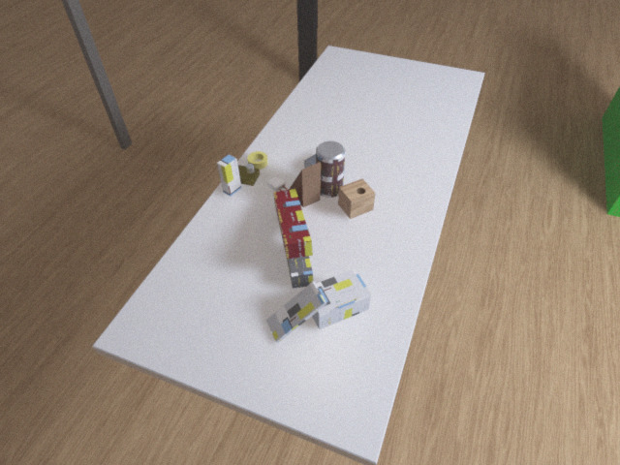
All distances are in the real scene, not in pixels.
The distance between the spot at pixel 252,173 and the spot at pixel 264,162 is 2 inches.
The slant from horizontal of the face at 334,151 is 1°.
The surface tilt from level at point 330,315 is 89°.
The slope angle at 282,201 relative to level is 16°.
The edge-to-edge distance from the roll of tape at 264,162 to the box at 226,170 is 3 inches.
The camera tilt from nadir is 42°.
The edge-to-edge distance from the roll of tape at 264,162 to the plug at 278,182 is 2 inches.
